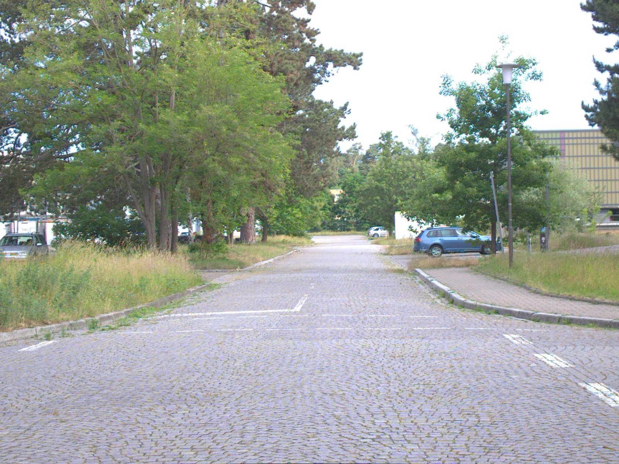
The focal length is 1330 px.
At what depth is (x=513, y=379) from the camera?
41.2 feet

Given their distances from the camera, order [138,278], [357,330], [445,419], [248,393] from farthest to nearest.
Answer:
[138,278] → [357,330] → [248,393] → [445,419]

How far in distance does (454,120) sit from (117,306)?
26194 millimetres

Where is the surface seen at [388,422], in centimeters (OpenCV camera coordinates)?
(59, 142, 993)

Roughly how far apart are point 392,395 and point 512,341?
5.87 m

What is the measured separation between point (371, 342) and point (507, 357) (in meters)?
2.52

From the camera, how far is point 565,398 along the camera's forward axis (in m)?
11.1

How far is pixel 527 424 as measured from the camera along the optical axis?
378 inches

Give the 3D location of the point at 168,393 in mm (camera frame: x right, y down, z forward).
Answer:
(-1264, 1437, 11899)

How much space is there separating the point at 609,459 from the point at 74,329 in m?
12.0

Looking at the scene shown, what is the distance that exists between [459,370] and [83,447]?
5.28 meters

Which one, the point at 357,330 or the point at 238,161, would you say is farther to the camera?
the point at 238,161

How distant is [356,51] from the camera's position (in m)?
62.2

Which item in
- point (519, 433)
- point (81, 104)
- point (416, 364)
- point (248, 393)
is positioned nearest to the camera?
point (519, 433)

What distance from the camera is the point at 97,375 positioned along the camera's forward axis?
13526mm

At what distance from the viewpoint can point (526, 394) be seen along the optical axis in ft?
37.2

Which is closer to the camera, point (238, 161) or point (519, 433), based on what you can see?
point (519, 433)

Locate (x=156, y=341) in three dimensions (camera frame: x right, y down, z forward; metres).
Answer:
(-2.03, 1.44, 17.58)

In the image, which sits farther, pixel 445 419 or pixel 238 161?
pixel 238 161

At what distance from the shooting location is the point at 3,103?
50.6 m

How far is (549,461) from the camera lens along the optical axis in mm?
8238

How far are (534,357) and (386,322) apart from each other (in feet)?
20.3

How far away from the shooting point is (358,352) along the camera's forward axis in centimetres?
1543
